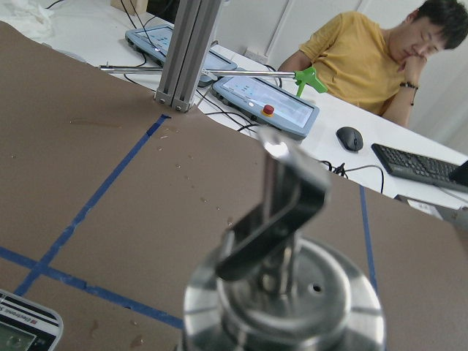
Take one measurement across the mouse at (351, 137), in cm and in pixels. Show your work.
True span ≈ 6.8 cm
Edge pixels: (341, 144), (359, 132)
Span in pixels = sqrt((359 - 341)^2 + (144 - 132)^2) = 22 px
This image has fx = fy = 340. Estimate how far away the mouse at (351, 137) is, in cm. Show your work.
Depth = focal length * true span / span in pixels = 340 * 6.8 / 22 = 105.1 cm
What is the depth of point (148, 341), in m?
0.326
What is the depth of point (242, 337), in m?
0.152
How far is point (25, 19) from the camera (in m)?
0.903
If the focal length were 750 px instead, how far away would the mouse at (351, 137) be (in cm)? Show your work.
Depth = focal length * true span / span in pixels = 750 * 6.8 / 22 = 231.8 cm
